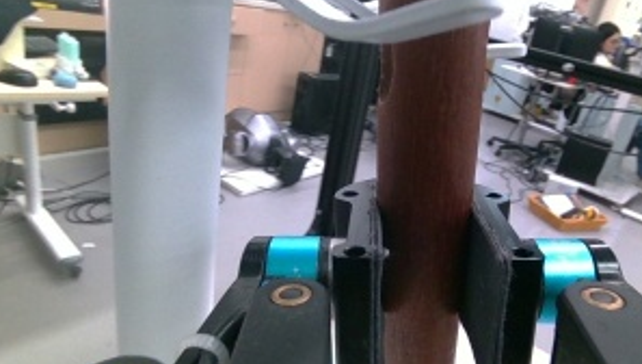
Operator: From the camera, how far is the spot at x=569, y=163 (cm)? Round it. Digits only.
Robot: 319
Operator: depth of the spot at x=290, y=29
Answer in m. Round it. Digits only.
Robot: 3.15
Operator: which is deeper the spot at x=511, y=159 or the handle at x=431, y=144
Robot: spot at x=511, y=159
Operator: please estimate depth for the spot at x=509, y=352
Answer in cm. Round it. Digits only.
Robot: 8
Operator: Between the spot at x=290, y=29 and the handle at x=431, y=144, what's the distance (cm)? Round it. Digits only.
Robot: 323
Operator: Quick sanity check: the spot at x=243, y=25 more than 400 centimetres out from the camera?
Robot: No.
